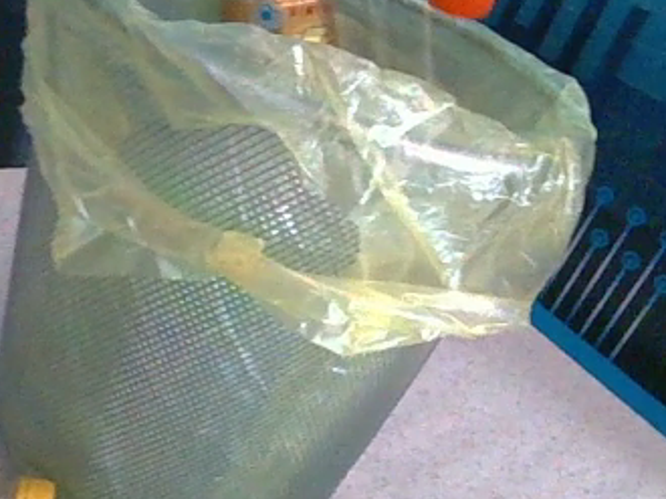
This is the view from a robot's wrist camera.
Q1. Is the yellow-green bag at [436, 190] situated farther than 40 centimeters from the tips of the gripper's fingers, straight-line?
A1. no

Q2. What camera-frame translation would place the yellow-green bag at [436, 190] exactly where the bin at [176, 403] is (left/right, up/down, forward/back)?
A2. left by 9.6 centimeters, down by 9.2 centimeters, forward by 7.7 centimeters

